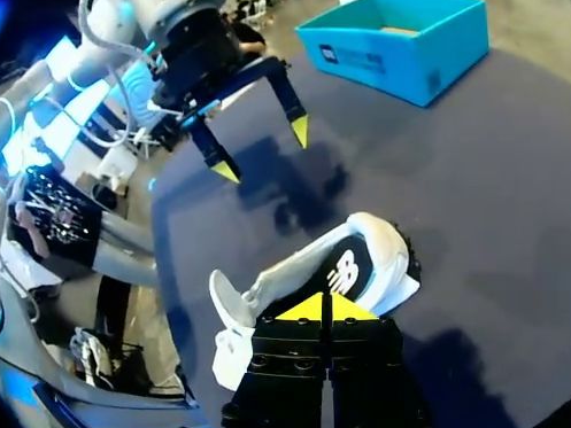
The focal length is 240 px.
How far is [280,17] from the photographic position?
14.085 ft

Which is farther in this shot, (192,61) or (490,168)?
(490,168)

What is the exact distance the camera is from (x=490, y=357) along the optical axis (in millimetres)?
152

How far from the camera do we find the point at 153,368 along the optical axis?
144.9 cm

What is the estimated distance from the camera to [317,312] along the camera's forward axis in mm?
92

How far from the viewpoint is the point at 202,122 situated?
246 mm

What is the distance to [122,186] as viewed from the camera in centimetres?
335.4

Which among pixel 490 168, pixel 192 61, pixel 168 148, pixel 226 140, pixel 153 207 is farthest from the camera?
pixel 168 148

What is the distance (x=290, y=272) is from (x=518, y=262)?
0.869ft

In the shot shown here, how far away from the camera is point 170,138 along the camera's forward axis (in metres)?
2.933

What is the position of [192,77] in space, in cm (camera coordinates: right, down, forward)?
(-8.5, -11.4, 17.3)

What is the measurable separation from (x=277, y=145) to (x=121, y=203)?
357.7 cm

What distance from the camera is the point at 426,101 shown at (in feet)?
1.091

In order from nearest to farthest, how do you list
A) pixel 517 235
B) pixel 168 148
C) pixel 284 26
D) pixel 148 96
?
pixel 517 235 < pixel 148 96 < pixel 168 148 < pixel 284 26

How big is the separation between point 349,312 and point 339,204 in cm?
26.4

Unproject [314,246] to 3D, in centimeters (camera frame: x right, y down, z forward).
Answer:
(2.8, 3.2, 23.7)

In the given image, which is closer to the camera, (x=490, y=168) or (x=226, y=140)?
(x=490, y=168)

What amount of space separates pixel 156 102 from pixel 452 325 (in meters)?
2.884

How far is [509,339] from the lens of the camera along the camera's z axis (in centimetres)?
14.7

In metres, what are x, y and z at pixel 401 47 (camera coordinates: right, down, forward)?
(0.165, -0.256, 0.272)

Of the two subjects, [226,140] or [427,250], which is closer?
[427,250]

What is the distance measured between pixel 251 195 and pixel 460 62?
487 mm

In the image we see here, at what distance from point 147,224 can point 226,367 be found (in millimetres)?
2646
